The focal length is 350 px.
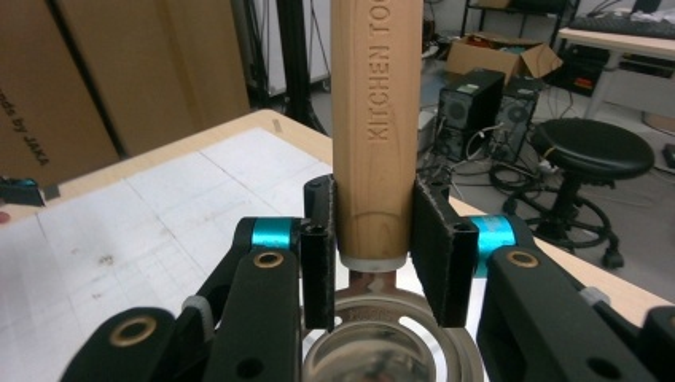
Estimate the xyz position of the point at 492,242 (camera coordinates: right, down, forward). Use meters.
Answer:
(0.035, 0.012, 0.078)

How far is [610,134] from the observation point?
1020mm

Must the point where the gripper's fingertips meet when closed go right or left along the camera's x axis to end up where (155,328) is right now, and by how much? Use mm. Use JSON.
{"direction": "left", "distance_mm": 37}

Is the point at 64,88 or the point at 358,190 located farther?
the point at 64,88

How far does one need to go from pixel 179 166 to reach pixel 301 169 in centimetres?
21.5

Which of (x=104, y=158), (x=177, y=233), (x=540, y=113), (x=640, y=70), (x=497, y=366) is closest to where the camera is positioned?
(x=497, y=366)

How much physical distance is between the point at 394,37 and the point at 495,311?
69 millimetres

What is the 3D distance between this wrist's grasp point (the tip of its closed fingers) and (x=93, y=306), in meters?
0.395

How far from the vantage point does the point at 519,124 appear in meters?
1.590

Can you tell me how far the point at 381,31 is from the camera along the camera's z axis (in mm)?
88

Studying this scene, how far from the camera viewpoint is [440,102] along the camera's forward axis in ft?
5.454

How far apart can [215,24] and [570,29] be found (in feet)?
5.316

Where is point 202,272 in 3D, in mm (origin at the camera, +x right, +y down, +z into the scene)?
(-157, 96, 403)

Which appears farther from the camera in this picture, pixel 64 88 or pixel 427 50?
pixel 427 50

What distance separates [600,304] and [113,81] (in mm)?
1943

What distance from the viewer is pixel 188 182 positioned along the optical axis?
0.556 meters

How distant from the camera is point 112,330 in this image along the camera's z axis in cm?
5.2

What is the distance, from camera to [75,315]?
0.363m

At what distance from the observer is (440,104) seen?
1.665 meters

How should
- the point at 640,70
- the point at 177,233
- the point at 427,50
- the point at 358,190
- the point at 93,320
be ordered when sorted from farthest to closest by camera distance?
the point at 427,50
the point at 640,70
the point at 177,233
the point at 93,320
the point at 358,190

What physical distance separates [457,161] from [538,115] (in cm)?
79.9

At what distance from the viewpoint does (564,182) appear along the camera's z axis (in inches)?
44.19

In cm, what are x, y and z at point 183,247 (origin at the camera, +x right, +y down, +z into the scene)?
(-19.5, 7.2, 43.8)

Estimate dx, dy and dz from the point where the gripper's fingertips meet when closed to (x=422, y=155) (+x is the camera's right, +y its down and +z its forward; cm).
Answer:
(43.8, -19.1, 170.2)

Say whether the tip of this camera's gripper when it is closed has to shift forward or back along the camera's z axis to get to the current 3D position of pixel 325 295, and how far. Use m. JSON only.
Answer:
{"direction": "back", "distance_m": 0.035}

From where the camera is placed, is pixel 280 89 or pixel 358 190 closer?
pixel 358 190

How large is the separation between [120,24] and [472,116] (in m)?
1.635
